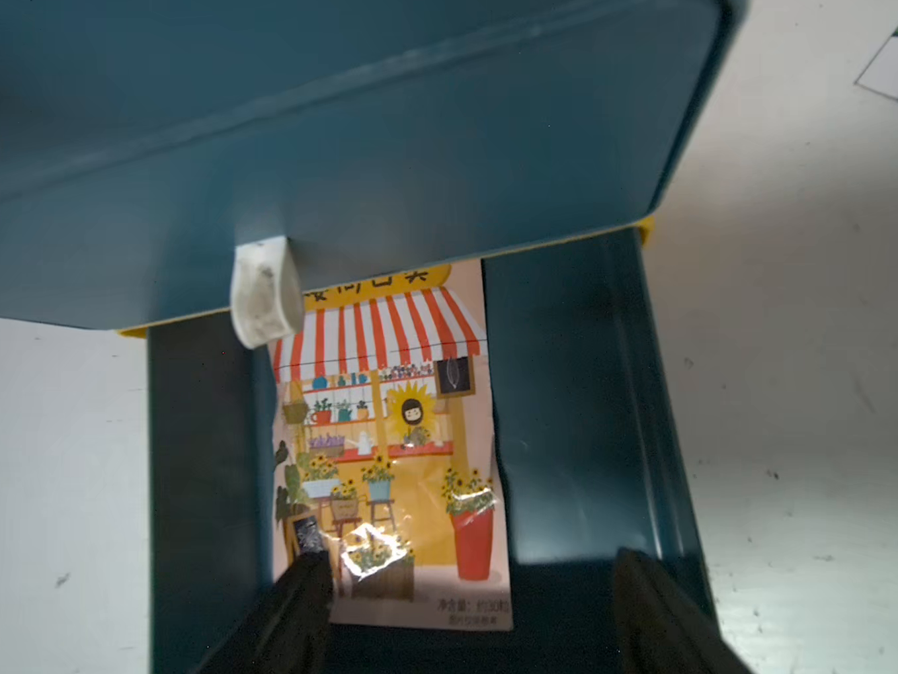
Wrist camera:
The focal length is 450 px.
Question: Which direction, left or right, aligns the end effector with the orange seed bag at (387, 449)? Answer in a sentence.
Answer: For alignment with the orange seed bag at (387, 449), the direction of travel is left.

Question: Distance the end effector must still advance to draw level with the orange seed bag at (387, 449)? Answer in a sentence.
Answer: Ignoring sideways offset, the orange seed bag at (387, 449) is ahead of the fingertips along the gripper's axis by 3.7 inches.

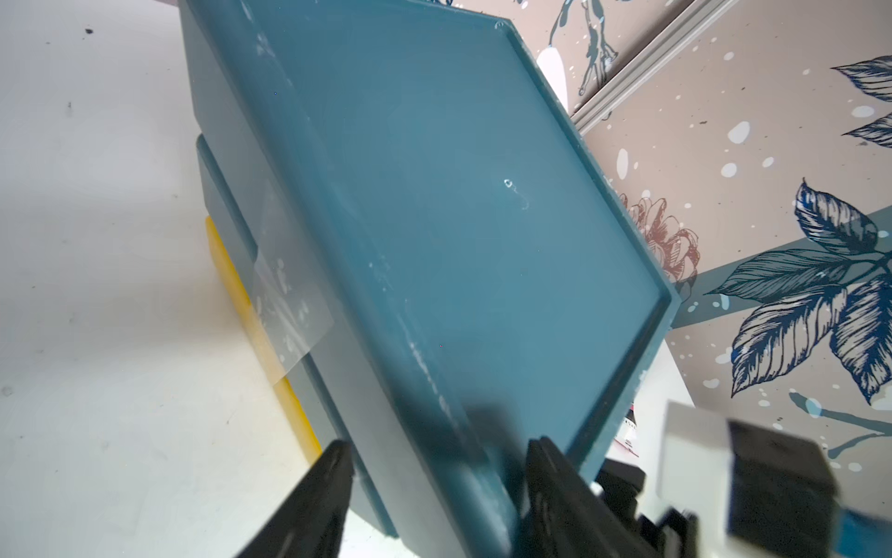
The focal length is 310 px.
Question: Distance the end effector must still advance to draw level with the matt teal drawer box at (459, 217)? Answer in a sentence.
Answer: Ignoring sideways offset, the matt teal drawer box at (459, 217) is ahead of the fingertips along the gripper's axis by 2.4 inches.

